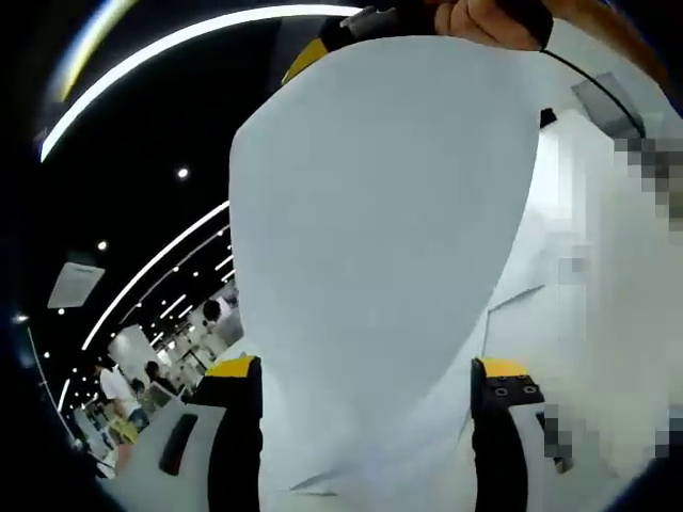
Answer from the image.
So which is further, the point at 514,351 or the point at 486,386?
the point at 514,351
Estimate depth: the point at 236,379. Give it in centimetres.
7.8 cm
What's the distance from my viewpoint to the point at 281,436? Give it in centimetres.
15.1 cm
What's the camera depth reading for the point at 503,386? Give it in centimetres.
6.5 cm
